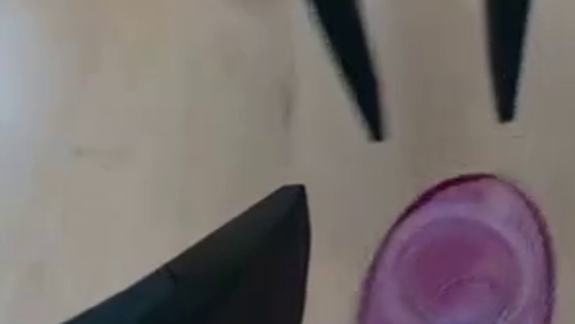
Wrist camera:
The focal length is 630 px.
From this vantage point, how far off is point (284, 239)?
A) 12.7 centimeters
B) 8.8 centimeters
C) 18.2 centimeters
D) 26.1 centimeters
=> B) 8.8 centimeters
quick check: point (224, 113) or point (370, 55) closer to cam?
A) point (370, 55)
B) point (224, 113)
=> A) point (370, 55)
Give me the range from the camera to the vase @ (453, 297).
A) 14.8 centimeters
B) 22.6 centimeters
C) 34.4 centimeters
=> A) 14.8 centimeters
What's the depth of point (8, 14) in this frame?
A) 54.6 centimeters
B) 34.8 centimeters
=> B) 34.8 centimeters
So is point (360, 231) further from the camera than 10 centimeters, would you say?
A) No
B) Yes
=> B) Yes
